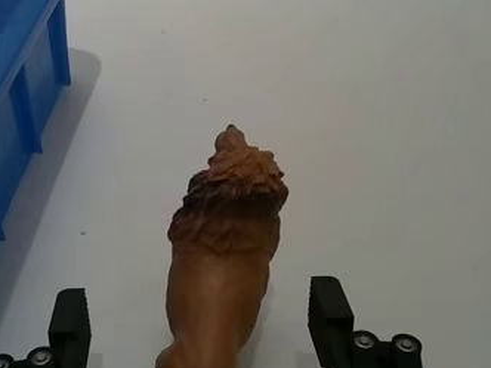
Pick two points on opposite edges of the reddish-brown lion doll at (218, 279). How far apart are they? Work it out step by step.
True size: about 2.8 cm
Endpoints: (170, 267), (265, 291)
Size in pixels = sqrt((265 - 170)^2 + (291 - 267)^2) = 98 px
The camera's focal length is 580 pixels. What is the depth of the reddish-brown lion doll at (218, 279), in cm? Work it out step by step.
Depth = focal length * true size / size in pixels = 580 * 2.8 / 98 = 16.6 cm
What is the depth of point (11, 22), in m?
0.201
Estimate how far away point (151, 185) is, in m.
0.250
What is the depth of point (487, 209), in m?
0.253
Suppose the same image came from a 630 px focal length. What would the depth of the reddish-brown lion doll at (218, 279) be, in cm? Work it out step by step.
Depth = focal length * true size / size in pixels = 630 * 2.8 / 98 = 18.0 cm
